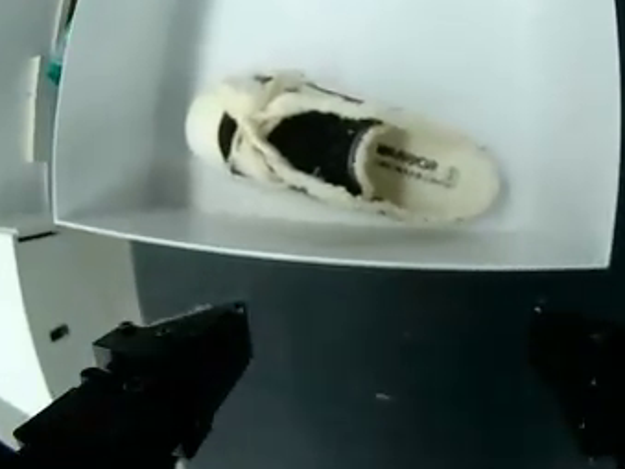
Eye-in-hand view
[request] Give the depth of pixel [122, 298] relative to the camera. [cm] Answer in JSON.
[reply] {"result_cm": 75}
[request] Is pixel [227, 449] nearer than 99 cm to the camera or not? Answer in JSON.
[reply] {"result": true}
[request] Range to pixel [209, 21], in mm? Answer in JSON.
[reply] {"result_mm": 339}
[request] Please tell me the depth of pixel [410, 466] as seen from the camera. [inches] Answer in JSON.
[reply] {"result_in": 15}
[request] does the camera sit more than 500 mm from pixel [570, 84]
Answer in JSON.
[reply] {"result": false}
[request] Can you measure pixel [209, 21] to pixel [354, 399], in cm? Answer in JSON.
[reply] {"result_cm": 41}
